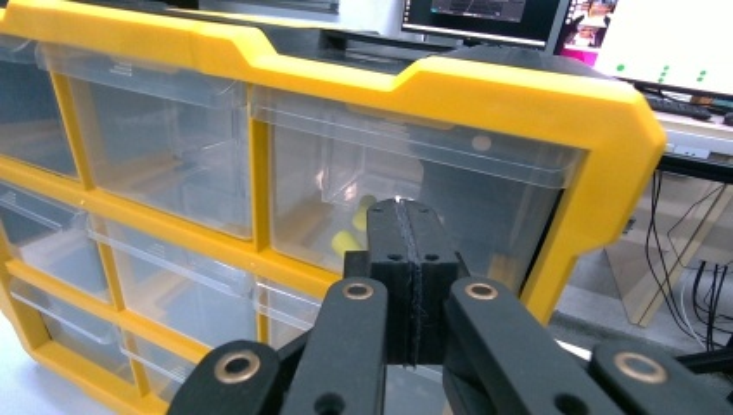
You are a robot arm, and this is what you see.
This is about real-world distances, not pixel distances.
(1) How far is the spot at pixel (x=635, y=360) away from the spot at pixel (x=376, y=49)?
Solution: They're about 162 mm apart.
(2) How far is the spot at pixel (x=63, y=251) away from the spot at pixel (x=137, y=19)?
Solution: They're about 195 mm apart.
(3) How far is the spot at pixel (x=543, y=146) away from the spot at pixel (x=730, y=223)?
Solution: They're about 1495 mm apart.
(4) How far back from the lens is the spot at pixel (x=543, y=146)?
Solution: It's 111 mm away.
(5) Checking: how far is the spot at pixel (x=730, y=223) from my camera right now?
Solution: About 1149 mm from the camera.
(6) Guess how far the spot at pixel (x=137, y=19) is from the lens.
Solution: Close to 151 mm.
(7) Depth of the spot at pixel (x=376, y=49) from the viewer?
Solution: It's about 180 mm away.
